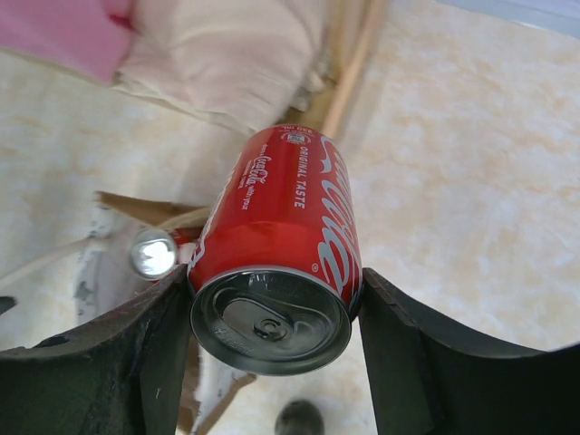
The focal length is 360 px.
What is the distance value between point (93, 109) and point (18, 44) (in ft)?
0.782

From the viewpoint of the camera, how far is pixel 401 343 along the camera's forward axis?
0.088 metres

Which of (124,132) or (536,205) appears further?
(124,132)

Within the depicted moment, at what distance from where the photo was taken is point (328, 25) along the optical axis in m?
0.412

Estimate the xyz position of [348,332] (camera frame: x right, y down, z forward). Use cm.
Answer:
(2.0, 3.8, 11.9)

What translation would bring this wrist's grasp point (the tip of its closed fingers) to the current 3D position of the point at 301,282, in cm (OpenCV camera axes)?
(0.7, -0.2, -4.2)

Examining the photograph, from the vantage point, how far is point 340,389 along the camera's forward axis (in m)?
0.436

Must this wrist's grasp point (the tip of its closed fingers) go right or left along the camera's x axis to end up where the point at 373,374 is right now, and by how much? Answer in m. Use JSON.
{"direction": "right", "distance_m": 0.031}

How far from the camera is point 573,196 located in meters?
0.409

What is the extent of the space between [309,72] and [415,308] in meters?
0.366

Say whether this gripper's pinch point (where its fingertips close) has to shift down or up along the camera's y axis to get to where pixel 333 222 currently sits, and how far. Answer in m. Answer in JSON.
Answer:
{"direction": "up", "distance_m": 0.019}

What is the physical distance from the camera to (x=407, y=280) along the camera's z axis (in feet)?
1.411

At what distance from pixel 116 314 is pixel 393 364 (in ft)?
0.244

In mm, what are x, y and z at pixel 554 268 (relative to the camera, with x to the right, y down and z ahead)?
(307, 56, 407)

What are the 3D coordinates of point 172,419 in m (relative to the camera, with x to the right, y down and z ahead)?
(-0.035, 0.059, 0.105)

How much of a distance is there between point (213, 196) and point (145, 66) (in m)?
0.171

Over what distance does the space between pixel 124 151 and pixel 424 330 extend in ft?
1.650

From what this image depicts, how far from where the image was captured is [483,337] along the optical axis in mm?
78

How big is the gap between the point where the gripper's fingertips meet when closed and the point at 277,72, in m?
0.295

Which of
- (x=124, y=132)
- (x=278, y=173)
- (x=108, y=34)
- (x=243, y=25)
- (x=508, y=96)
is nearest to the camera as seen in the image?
(x=278, y=173)

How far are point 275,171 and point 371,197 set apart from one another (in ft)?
1.043

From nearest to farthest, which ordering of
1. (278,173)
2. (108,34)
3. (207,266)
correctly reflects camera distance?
(207,266)
(278,173)
(108,34)

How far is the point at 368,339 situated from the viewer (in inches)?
4.82

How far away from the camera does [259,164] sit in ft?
0.491

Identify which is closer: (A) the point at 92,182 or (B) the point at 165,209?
(B) the point at 165,209

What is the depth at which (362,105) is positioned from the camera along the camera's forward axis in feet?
1.470

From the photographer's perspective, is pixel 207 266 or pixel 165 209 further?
pixel 165 209
